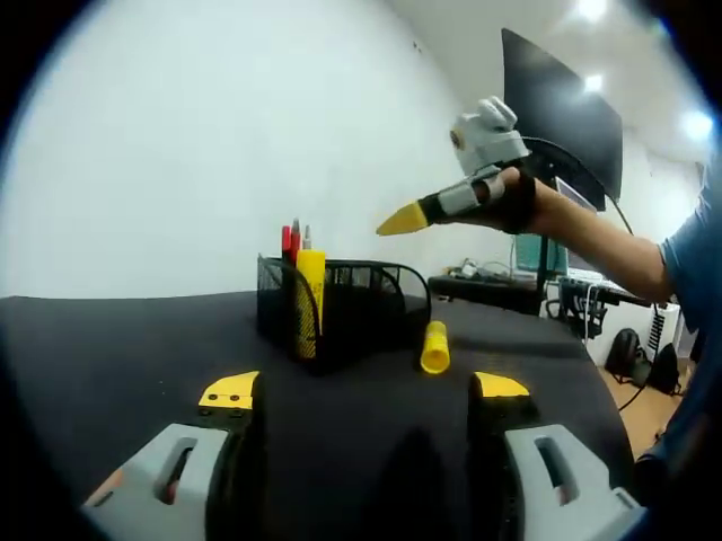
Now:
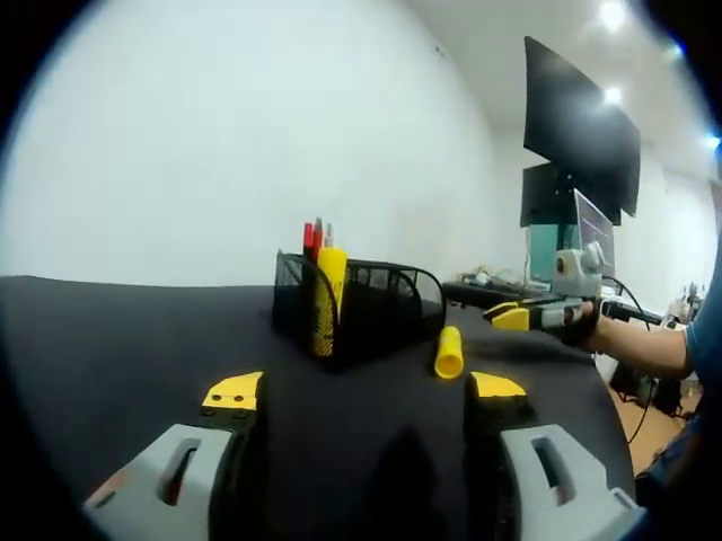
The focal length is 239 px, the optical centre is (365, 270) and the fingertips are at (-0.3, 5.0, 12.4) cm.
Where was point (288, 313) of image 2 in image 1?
[271, 317]
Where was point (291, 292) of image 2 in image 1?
[273, 296]
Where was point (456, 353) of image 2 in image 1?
[442, 348]
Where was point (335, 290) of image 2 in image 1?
[315, 292]
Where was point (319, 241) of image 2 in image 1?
[297, 244]
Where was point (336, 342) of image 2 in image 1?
[319, 343]
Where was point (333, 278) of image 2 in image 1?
[312, 280]
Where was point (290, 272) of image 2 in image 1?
[271, 276]
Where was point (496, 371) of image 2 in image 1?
[489, 366]
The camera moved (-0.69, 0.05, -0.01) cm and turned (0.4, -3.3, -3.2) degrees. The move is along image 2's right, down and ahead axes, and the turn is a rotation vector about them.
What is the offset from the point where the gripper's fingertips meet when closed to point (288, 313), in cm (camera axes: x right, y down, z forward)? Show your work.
In image 1: (271, 317)
Lens distortion: small
Without the rotation = (271, 317) rotated by (-0.4, 3.3, 3.2) degrees = (284, 313)
Parallax in x = 284 - 288 = -4 px, too small to triangulate
Estimated depth ≈ 28.0 cm
Right of the camera ≈ -9.6 cm
Down from the camera ≈ 5.3 cm
Offset = (right, down, depth) - fingertips = (-9.6, 5.3, 28.0) - (-0.3, 5.0, 12.4) = (-9.3, 0.3, 15.6) cm
Between the fingers? no
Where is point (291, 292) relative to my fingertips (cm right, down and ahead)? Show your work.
In image 1: (273, 296)
Lens distortion: small
Without the rotation = (273, 296) rotated by (-0.4, 3.3, 3.2) degrees = (287, 292)
Parallax in x = 287 - 291 = -4 px, too small to triangulate
Estimated depth ≈ 26.9 cm
Right of the camera ≈ -8.7 cm
Down from the camera ≈ 2.5 cm
Offset = (right, down, depth) - fingertips = (-8.7, 2.5, 26.9) - (-0.3, 5.0, 12.4) = (-8.4, -2.5, 14.5) cm
Between the fingers? no
